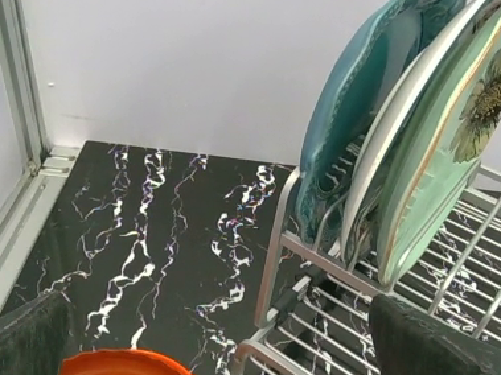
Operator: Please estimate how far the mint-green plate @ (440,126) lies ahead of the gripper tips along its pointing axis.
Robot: 12.3cm from the fingertips.
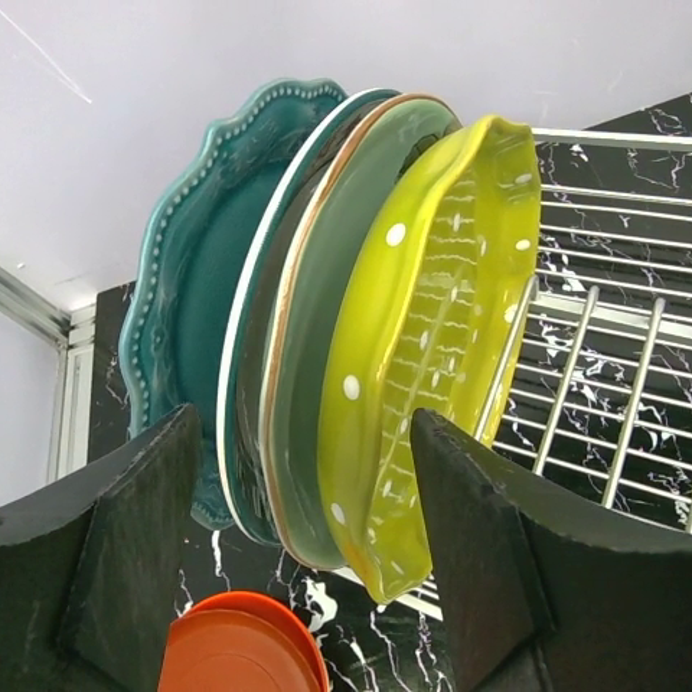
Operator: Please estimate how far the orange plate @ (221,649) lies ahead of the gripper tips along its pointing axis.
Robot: 2.6cm from the fingertips.
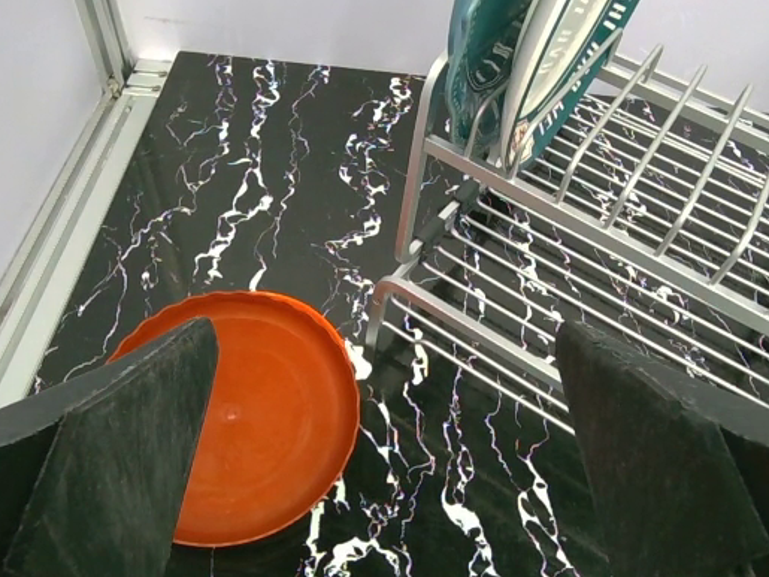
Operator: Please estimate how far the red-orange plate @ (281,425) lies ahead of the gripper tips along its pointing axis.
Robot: 9.8cm from the fingertips.
